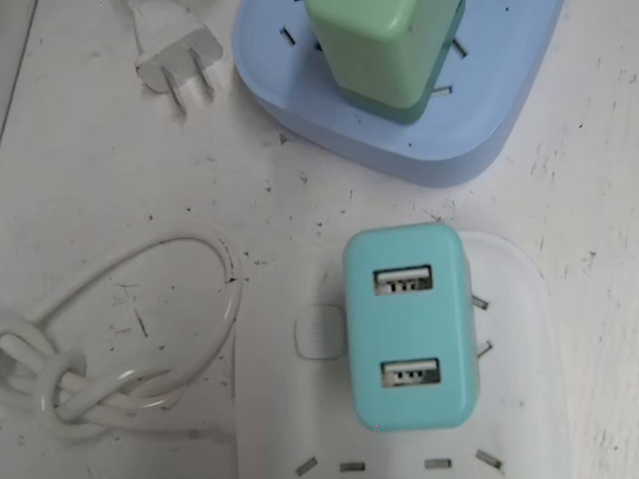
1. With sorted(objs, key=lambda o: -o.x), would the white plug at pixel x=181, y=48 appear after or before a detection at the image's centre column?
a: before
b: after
b
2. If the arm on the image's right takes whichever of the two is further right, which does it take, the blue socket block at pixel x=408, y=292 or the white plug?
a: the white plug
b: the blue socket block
b
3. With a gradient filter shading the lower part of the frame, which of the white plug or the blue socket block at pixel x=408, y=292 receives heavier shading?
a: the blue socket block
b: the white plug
a
